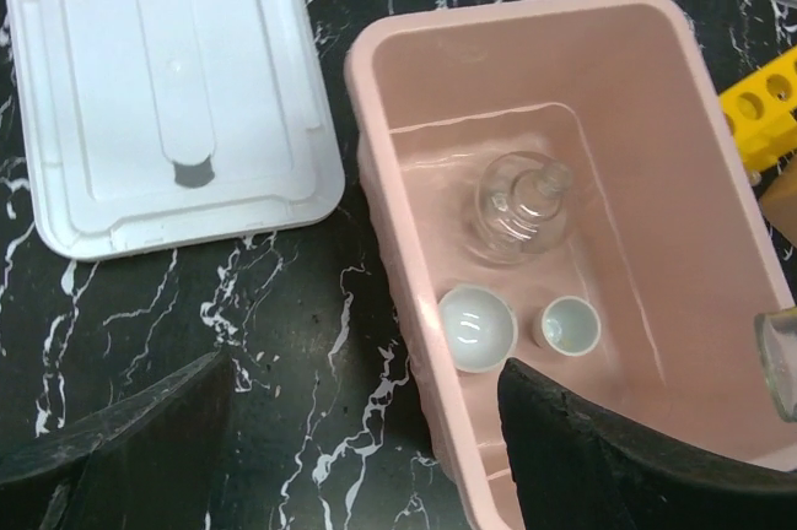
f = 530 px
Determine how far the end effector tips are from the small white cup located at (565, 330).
Around 288 millimeters.
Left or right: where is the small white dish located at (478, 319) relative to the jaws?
Right.
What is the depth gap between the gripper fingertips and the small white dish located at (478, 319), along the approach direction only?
Around 161 millimeters.
